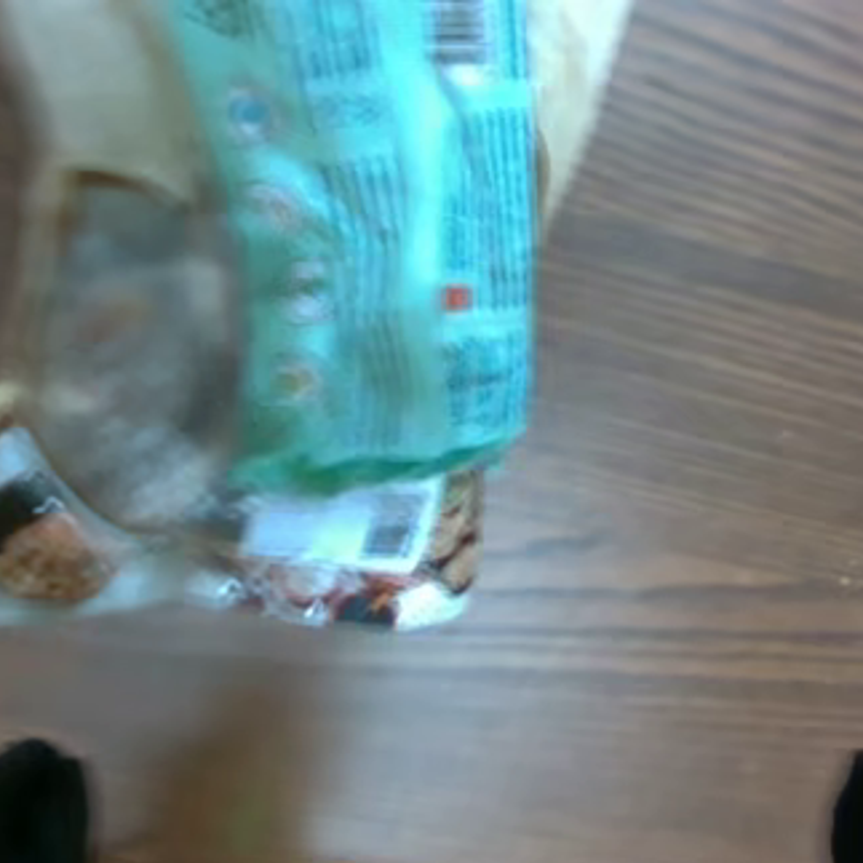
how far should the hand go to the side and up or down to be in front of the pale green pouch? 15 mm to the left, 66 mm up
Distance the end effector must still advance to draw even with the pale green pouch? Approx. 111 mm
